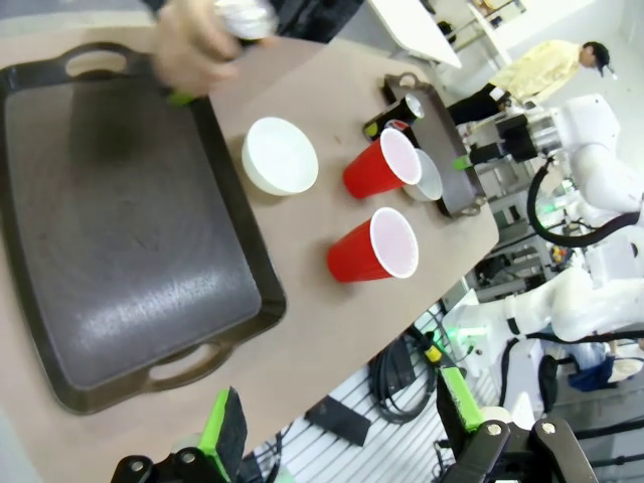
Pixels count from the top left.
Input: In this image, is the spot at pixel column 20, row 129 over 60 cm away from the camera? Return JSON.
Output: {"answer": false}
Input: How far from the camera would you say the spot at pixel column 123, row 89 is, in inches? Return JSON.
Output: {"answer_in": 15.7}
